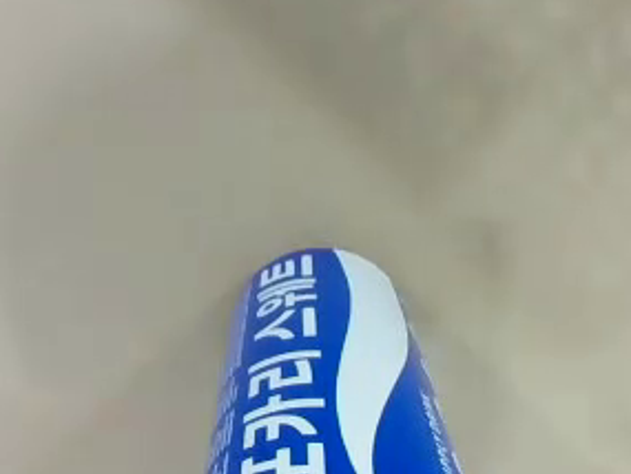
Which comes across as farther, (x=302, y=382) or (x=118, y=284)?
(x=118, y=284)

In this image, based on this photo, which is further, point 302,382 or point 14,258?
point 14,258

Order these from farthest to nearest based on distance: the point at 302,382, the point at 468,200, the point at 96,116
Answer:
the point at 468,200, the point at 96,116, the point at 302,382

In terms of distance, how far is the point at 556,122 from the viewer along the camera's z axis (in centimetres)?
23.1

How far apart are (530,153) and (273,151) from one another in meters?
0.076

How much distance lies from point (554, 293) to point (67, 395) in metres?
0.154

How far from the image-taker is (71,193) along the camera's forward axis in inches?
8.47

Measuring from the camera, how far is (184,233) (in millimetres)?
223

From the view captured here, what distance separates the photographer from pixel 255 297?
196 mm

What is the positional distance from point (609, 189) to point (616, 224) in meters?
0.012

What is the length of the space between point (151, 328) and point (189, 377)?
0.019 m

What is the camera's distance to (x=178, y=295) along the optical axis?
0.227m

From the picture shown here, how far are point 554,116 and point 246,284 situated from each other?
0.103m

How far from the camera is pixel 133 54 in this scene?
209 millimetres

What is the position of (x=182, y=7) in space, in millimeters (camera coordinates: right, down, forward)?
(-35, -62, 208)

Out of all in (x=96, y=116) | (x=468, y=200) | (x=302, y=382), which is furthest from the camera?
(x=468, y=200)

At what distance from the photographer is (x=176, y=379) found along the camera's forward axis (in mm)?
233

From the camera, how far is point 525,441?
0.257 m

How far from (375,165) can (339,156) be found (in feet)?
0.035

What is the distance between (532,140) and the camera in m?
0.232

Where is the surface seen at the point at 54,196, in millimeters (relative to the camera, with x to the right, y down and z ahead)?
(-72, -12, 215)

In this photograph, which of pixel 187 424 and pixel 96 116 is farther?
pixel 187 424

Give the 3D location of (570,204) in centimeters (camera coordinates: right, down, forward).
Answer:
(7.8, -1.1, 23.9)
